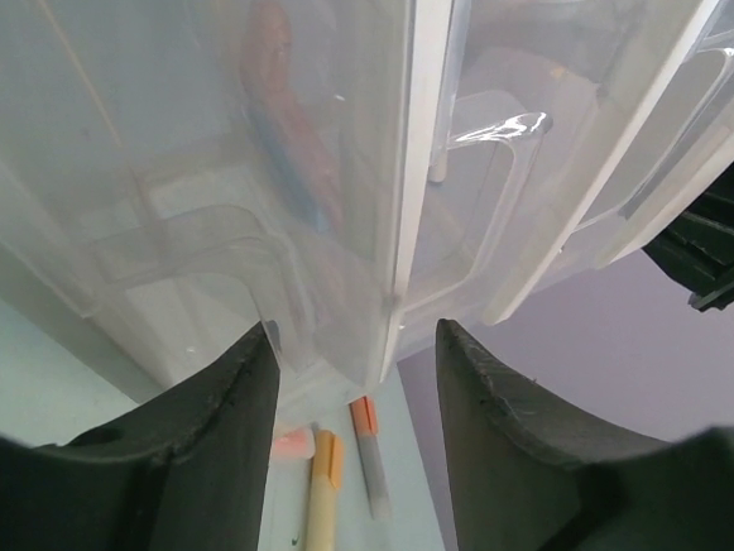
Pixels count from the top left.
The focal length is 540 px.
depth to the surface at <612, 437> (cm) = 7
greater camera distance (the surface at <583, 468>, the surface at <714, 214>) = surface at <714, 214>
distance from camera to the surface at <714, 247> (cm) = 27
farther one between the surface at <451, 389> and the surface at <24, 362> = surface at <24, 362>
the surface at <723, 348> depth estimate (cm) = 65
dist the surface at <451, 389> to the surface at <24, 362> (cm) = 17
